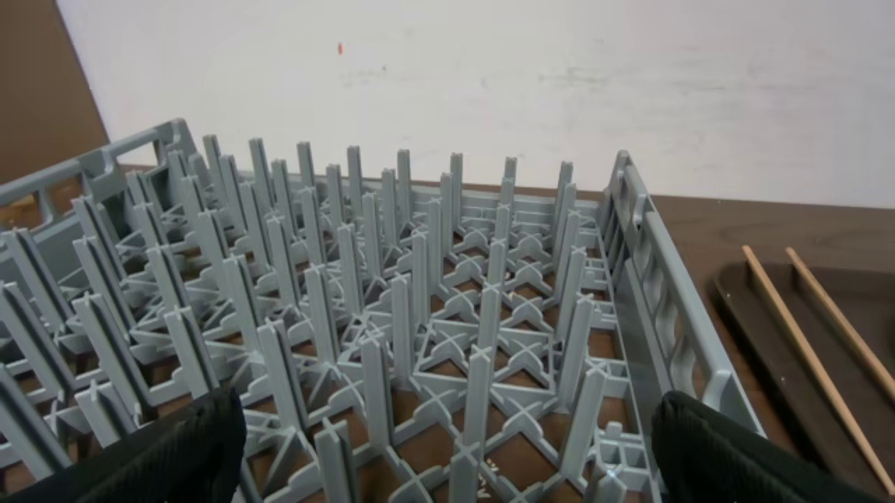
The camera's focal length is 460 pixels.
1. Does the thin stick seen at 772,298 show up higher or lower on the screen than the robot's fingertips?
higher
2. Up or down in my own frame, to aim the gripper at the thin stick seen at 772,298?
down
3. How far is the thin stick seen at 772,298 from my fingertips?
15.4 inches
